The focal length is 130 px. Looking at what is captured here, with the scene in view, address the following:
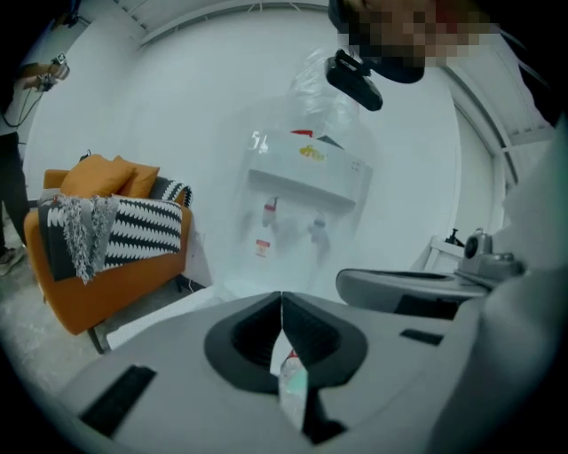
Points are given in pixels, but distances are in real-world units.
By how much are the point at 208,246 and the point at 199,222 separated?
13.6cm

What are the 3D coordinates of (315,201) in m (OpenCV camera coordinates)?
(0.076, -0.061, 0.309)

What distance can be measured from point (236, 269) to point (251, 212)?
157mm

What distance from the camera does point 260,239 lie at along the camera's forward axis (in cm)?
32.9

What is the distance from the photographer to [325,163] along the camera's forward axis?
0.262m

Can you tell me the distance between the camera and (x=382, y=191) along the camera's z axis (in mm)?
548

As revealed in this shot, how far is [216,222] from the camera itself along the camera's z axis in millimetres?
634

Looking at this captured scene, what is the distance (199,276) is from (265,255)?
1.997 ft

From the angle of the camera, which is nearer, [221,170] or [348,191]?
[348,191]

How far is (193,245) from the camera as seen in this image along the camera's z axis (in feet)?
2.172

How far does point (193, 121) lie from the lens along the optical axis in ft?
1.887

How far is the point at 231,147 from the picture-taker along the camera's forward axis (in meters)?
0.583

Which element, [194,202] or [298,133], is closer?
[298,133]

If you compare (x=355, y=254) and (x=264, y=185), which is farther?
(x=355, y=254)

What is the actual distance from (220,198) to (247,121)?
41.7 cm

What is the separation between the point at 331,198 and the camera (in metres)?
0.290

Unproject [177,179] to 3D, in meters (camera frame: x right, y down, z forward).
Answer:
(-0.606, -0.275, 0.625)
